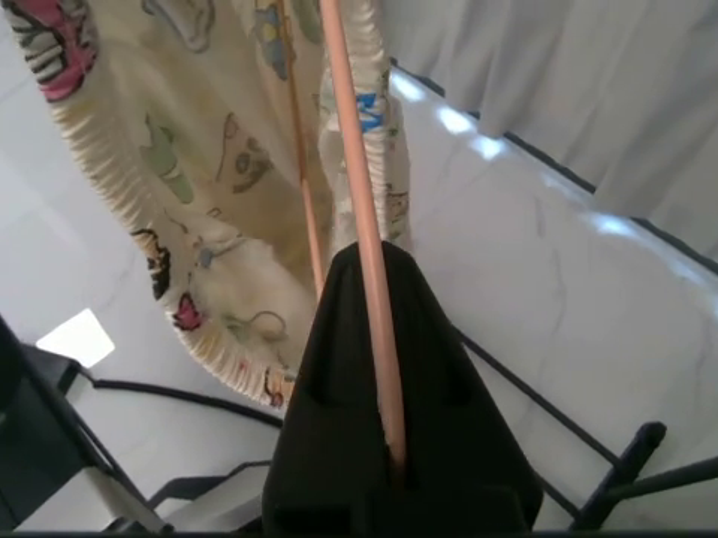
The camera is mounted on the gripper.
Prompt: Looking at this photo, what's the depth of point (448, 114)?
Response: It's roughly 157.4 centimetres from the lens.

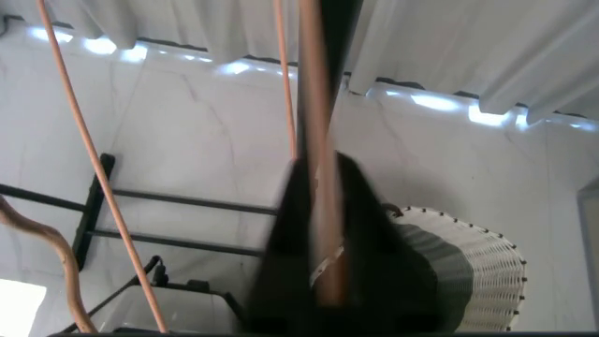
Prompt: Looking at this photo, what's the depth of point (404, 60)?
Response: It's roughly 106.2 centimetres from the lens.

